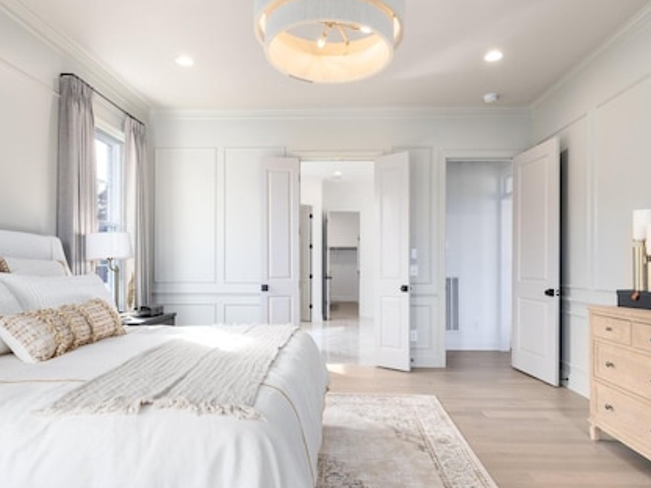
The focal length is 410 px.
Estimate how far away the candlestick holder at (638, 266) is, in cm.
266.6
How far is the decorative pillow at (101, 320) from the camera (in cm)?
220.7
